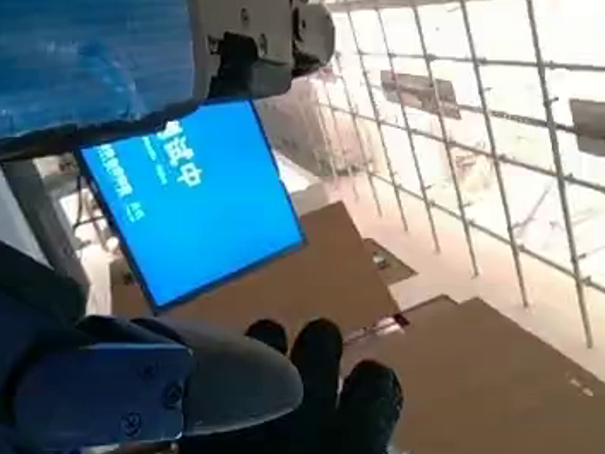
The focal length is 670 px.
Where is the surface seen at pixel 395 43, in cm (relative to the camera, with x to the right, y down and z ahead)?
(58.2, -118.0, 446.0)

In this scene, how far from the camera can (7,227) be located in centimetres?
94.0

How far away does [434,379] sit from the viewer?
3.154 meters

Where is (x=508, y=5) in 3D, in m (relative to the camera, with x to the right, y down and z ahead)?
(0.987, -1.077, 3.442)

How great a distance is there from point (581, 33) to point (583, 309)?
1.332 metres

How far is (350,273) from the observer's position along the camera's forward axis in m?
3.930

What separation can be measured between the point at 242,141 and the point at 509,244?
308.2 cm

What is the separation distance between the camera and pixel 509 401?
2.934m

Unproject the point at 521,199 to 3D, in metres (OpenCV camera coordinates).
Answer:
(1.189, -0.150, 3.892)

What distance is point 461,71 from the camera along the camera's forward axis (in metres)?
3.972

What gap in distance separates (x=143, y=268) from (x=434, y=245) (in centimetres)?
369.9

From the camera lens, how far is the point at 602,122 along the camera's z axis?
10.241ft

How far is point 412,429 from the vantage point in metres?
2.899

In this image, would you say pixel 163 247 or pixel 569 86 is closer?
pixel 163 247

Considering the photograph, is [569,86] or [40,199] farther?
[569,86]

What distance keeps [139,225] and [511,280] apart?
3309mm

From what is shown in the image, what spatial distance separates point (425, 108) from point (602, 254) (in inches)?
56.64

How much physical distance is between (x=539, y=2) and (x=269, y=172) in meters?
2.465

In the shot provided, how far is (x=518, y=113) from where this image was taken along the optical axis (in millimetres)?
3657

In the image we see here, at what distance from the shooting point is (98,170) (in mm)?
1116
